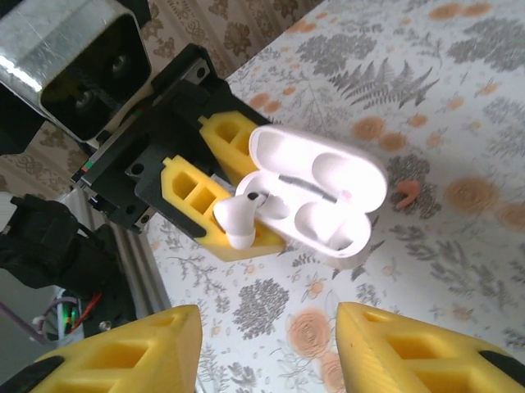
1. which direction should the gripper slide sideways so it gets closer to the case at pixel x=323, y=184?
right
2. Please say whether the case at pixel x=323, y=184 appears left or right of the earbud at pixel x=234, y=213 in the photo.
right
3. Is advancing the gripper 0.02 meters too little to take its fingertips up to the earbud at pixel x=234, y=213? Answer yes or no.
yes
